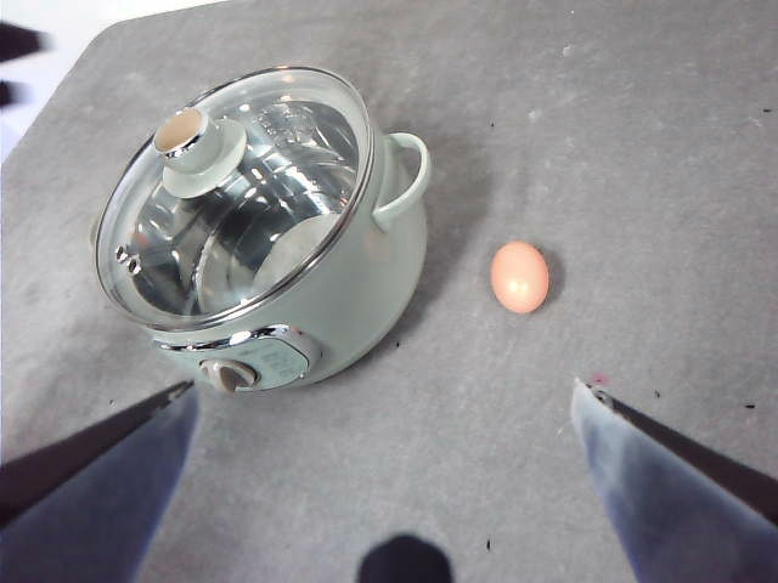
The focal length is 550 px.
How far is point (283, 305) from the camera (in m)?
0.356
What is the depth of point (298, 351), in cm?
38.2
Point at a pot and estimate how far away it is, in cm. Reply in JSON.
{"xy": [330, 305], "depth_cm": 37.6}
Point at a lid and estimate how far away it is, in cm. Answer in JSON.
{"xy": [237, 196], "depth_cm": 50.0}
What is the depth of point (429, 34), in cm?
62.9
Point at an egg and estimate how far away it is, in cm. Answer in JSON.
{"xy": [522, 277], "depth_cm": 40.2}
